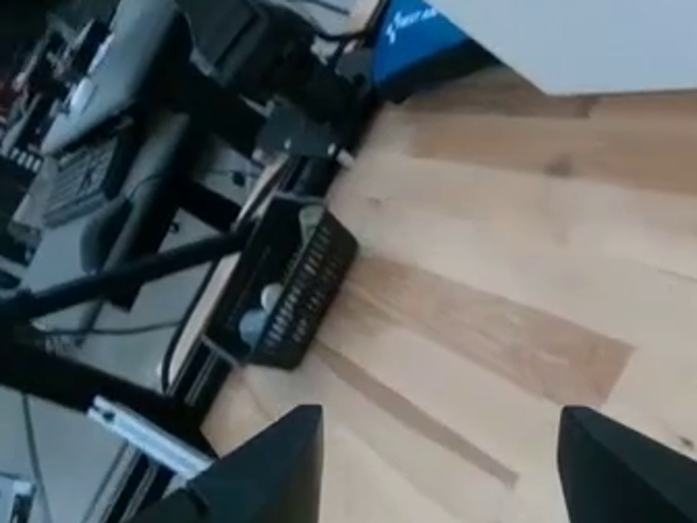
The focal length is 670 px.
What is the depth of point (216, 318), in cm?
63.7
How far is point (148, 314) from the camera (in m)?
0.76
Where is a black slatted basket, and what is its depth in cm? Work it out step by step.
Location: (301, 262)
Edges: (241, 364), (324, 208)
Size in pixels = sqrt((324 - 241)**2 + (364 - 208)**2) = 177 px
Actual size ~ 14.9 cm
Depth = focal length * actual size / size in pixels = 670 * 14.9 / 177 = 56.4 cm
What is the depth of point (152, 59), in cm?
103.3
